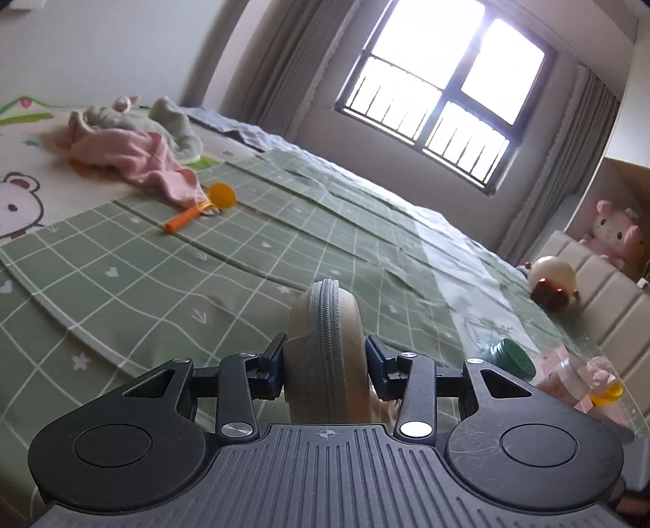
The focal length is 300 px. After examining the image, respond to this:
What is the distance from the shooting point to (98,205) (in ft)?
0.957

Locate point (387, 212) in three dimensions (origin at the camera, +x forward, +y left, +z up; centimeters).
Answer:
(91.6, -18.8, 17.0)

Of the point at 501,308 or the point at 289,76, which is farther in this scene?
the point at 289,76

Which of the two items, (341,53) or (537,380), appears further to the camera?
(341,53)

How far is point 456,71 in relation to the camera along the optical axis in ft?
5.892

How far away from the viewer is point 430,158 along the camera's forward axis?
2.042m

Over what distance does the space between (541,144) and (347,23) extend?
1707mm

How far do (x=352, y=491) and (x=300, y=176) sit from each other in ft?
2.725

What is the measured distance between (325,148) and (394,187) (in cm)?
58.4

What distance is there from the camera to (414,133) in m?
2.047

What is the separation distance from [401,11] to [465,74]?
2.318ft

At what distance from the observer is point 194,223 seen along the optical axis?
14.36 inches

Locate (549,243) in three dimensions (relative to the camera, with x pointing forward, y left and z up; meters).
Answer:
(1.293, -1.182, 0.130)

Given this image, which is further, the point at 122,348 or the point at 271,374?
the point at 122,348

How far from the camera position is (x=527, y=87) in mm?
1725

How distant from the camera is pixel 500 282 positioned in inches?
35.42

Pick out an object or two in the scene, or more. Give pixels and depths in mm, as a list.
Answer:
- crumpled pink cloth (138, 159): 378 mm
- grey-green plush (175, 122): 565 mm
- green checked bed (203, 276): 281 mm
- round tan zippered pouch (325, 345): 109 mm

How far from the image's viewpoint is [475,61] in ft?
5.691
